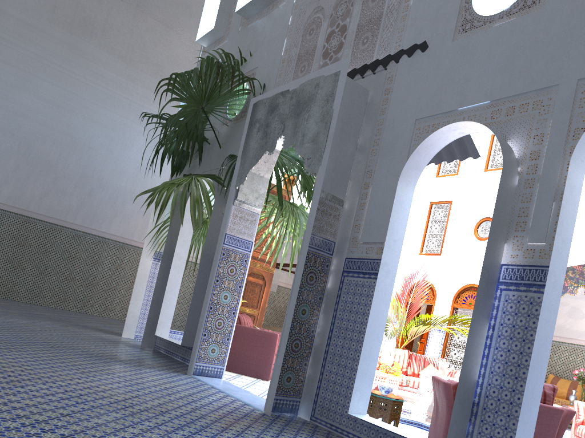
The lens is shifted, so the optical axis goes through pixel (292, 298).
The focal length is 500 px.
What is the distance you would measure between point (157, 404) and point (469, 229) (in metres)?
6.66

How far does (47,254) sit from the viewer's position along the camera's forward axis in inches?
314

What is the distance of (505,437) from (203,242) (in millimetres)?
4932

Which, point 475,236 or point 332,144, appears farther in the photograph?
point 475,236

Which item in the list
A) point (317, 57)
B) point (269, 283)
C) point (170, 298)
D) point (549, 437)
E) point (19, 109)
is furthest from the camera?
point (19, 109)

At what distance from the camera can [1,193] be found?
7526mm

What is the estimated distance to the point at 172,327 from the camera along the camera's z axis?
9.35 metres

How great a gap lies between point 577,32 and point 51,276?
25.5 feet

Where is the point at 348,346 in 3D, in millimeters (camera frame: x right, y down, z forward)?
(353, 305, 3138)

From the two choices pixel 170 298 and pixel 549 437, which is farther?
pixel 170 298

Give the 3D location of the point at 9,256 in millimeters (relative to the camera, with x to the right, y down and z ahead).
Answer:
(-4329, -629, 7668)

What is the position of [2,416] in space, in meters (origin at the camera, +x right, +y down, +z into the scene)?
(-1.13, 0.46, 1.95)

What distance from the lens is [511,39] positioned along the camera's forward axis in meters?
2.65

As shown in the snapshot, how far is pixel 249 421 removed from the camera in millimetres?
2871

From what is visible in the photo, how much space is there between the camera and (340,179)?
342cm

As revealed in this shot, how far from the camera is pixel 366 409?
9.53 feet

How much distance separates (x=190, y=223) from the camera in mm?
5298

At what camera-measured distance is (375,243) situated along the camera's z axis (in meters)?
3.14

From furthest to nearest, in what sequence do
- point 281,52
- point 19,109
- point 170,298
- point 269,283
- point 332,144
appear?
point 19,109 → point 269,283 → point 170,298 → point 281,52 → point 332,144

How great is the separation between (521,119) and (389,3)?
1.63 m

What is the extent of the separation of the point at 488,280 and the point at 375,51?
2.06 meters

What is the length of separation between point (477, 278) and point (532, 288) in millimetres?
5799
